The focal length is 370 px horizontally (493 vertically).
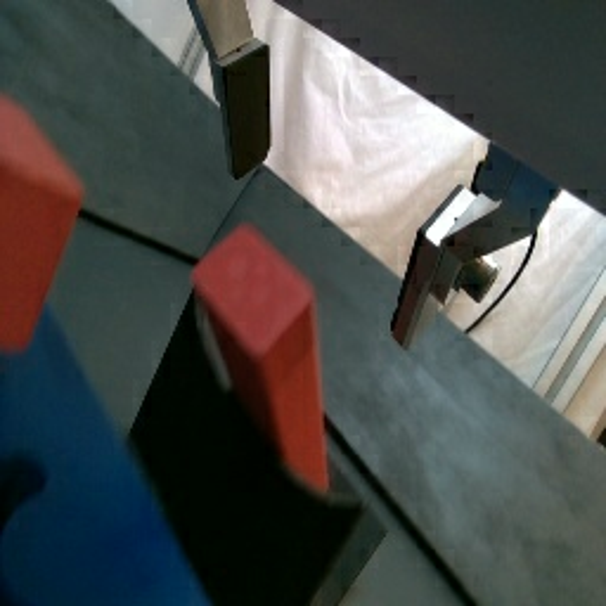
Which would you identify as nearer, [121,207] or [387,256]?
[121,207]

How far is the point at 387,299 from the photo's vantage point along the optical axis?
487 mm

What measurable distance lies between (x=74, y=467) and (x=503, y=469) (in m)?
0.383

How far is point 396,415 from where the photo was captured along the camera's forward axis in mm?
393

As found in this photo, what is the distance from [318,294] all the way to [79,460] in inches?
15.60

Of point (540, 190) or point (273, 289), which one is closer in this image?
point (540, 190)

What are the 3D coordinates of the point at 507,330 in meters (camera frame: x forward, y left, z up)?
(0.523, -0.301, -0.026)

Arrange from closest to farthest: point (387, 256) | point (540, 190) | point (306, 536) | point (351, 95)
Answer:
point (540, 190) → point (306, 536) → point (387, 256) → point (351, 95)

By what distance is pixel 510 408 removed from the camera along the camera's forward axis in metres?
0.402

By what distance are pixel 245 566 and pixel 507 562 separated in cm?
27.3

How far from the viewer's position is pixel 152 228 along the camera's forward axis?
0.463 m

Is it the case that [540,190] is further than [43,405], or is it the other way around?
[43,405]

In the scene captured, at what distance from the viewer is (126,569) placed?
0.306ft

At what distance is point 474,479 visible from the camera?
14.10 inches

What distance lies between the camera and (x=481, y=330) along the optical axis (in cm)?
54.1

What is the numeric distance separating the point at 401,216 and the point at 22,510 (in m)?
0.606

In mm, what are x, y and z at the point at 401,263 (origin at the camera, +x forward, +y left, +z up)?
(607, -173, 51)

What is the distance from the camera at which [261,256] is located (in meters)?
0.136

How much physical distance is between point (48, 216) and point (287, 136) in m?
0.718

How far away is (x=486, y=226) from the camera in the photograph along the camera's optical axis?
9.7 centimetres

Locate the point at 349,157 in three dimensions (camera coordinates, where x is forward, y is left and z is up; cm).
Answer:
(69.1, -10.0, 20.8)

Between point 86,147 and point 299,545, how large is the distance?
39.2cm

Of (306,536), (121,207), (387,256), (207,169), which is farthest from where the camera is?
(387,256)
